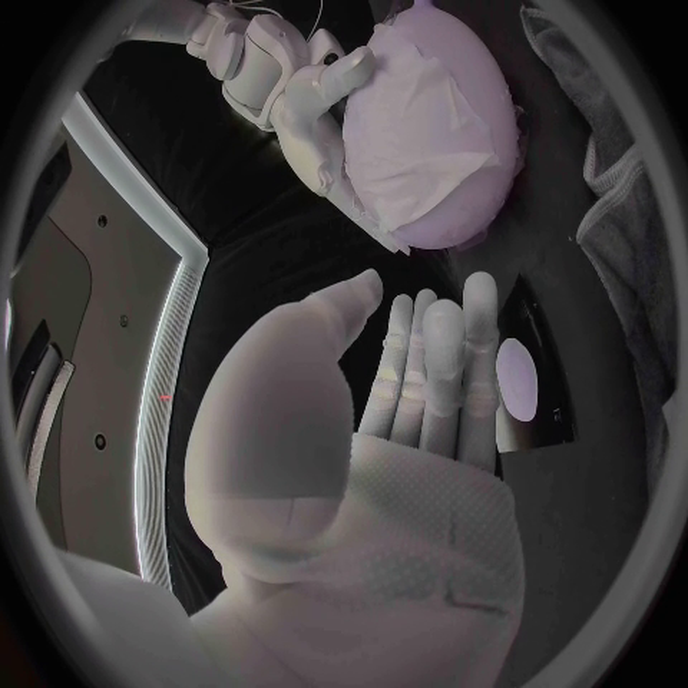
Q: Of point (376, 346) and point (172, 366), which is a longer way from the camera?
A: Point (172, 366), I'd say.
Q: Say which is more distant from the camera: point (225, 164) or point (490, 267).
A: Looks like point (225, 164).
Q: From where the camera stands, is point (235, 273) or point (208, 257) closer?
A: Point (235, 273), by the look of it.
